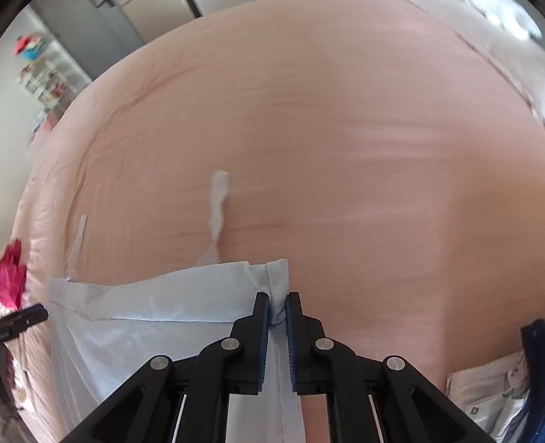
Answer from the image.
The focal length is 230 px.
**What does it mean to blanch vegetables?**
Boil briefly, then cool in iced water

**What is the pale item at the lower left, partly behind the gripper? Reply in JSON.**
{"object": "white garment"}

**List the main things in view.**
pink sheet, white garment, black gripper, patterned cloth

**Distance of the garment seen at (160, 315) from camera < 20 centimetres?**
Yes.

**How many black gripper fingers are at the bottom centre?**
There are two black gripper fingers.

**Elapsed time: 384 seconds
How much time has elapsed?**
The elapsed time is 384 seconds.

